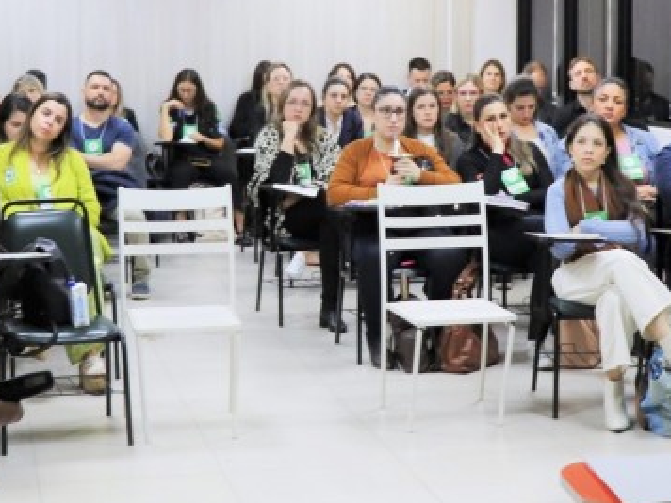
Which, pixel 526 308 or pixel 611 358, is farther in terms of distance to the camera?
pixel 526 308

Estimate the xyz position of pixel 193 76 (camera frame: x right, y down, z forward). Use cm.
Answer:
(-121, -149, 1329)

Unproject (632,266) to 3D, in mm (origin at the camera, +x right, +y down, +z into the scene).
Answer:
(1239, 63, 6481)

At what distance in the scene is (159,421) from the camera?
21.9 ft

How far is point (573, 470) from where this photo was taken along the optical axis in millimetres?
2990

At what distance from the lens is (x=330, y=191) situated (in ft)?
26.2

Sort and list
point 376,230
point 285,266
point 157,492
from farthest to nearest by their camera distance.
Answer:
point 285,266 → point 376,230 → point 157,492

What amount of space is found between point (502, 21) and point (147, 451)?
9.90 meters

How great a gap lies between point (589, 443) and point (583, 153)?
1.42 m

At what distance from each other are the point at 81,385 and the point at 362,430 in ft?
4.56

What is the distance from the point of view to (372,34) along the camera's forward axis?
15474 millimetres

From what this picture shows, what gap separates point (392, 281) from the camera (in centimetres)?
843

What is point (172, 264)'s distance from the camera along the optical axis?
1143cm

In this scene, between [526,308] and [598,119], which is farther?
[526,308]

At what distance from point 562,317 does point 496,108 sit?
5.94ft

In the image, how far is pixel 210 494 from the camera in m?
5.55

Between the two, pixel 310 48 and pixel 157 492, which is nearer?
pixel 157 492

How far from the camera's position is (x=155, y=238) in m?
11.6

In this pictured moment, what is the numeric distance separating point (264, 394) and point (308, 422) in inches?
22.7

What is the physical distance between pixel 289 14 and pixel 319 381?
836cm

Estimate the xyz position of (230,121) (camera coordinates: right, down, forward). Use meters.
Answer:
(-0.99, -1.23, 14.78)

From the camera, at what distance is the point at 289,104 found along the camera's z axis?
30.9 ft

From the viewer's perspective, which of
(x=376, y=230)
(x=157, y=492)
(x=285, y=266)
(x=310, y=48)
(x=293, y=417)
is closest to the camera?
(x=157, y=492)
